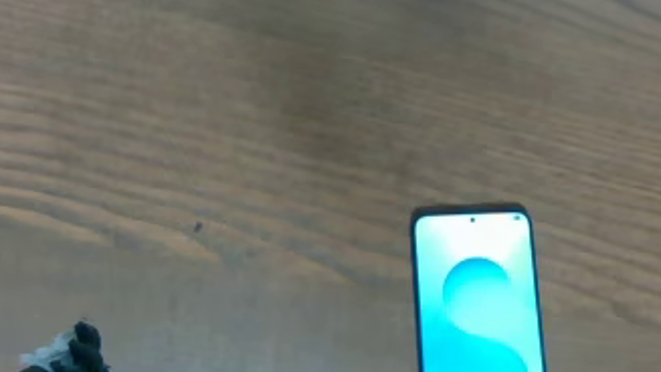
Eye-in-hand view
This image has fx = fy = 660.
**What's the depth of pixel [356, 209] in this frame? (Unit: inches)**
about 16 inches

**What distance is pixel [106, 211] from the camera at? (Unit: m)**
about 0.39 meters

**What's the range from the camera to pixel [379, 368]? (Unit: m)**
about 0.38 meters

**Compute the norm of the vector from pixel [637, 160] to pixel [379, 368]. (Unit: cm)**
about 22 centimeters

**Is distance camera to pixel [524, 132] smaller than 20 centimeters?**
no

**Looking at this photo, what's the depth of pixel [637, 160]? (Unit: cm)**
about 42 centimeters

